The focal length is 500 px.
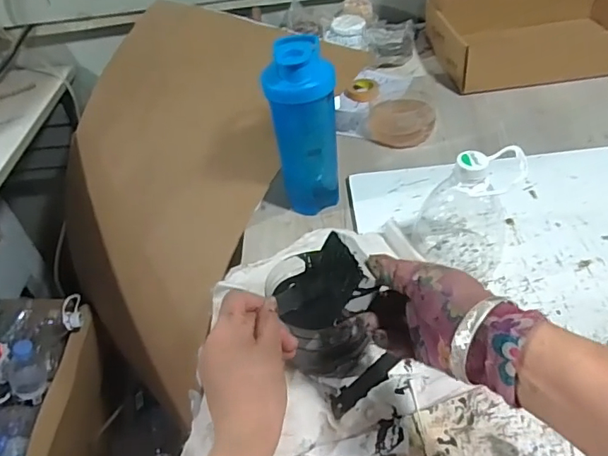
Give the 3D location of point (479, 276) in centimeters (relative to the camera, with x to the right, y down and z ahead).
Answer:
(20.5, 5.7, 58.6)

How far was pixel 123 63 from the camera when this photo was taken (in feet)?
3.33

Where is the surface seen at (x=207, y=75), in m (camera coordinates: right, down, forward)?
(-0.184, -0.292, 0.959)

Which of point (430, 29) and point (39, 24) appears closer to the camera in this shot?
point (430, 29)

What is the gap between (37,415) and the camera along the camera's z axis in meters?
1.01

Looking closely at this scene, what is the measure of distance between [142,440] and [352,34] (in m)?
1.22

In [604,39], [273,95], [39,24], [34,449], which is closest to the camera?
[273,95]

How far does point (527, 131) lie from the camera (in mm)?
792

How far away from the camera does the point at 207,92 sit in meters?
0.95

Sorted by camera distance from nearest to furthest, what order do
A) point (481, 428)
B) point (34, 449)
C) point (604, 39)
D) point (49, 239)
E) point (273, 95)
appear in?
point (481, 428) → point (273, 95) → point (604, 39) → point (34, 449) → point (49, 239)

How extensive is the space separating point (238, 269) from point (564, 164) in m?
0.49

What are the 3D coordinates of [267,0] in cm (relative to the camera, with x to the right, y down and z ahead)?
(-8.3, -52.5, 115.5)

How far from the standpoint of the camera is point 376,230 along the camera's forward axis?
2.164ft

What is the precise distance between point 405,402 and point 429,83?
648 millimetres

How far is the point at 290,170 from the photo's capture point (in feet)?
2.21

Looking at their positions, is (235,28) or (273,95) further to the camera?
(235,28)

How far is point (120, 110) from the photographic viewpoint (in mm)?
1001

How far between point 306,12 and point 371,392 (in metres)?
0.82

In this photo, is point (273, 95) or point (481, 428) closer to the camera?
point (481, 428)

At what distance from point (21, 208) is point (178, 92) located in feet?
2.55

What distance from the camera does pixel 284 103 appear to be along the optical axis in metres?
0.59

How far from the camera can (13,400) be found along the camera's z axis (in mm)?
1029

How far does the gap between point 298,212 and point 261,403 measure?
38.9cm
